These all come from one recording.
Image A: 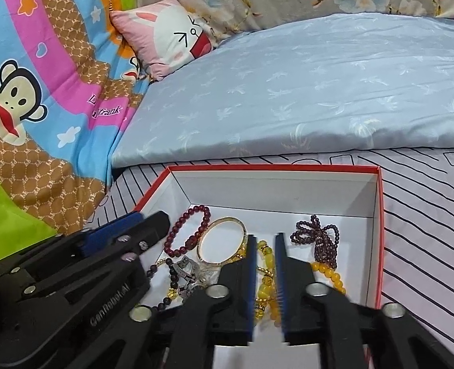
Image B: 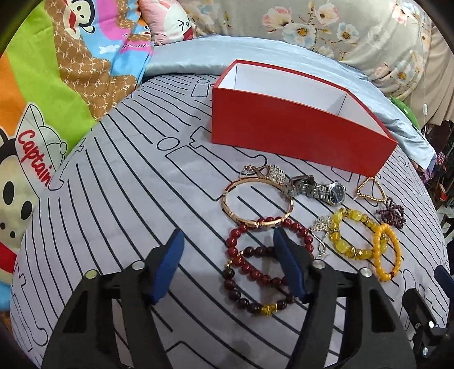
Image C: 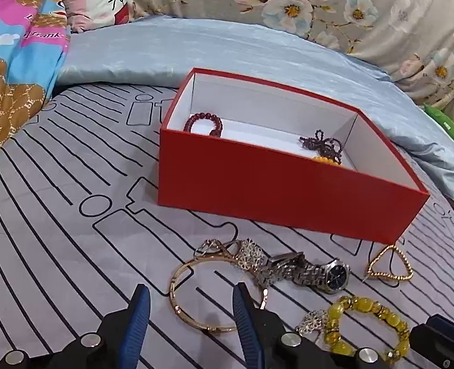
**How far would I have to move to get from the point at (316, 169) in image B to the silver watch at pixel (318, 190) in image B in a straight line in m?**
0.04 meters.

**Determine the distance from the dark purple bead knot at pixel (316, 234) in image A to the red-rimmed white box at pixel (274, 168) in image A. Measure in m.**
0.07 meters.

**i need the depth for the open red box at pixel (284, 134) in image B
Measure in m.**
0.17 meters.

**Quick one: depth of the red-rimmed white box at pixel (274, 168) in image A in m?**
0.22 meters.

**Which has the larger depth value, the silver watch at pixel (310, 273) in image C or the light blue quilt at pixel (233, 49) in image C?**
The light blue quilt.

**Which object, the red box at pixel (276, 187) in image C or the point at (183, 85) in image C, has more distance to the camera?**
The point at (183, 85) in image C.

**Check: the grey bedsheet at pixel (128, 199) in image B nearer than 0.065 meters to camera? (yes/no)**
No.

